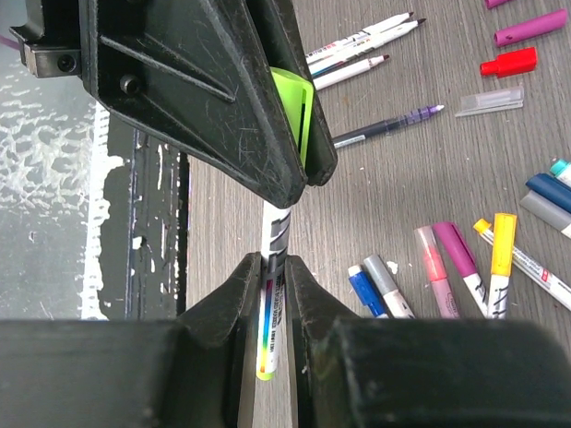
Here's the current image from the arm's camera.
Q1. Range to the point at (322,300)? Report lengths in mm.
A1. around 94 mm

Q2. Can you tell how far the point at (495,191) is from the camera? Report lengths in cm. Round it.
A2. around 26 cm

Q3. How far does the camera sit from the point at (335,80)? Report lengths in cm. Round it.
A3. around 32 cm

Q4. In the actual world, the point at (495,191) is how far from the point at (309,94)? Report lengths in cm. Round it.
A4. around 21 cm

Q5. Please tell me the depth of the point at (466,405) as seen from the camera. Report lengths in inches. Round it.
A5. around 1 in

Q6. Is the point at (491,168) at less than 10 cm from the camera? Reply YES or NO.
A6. NO

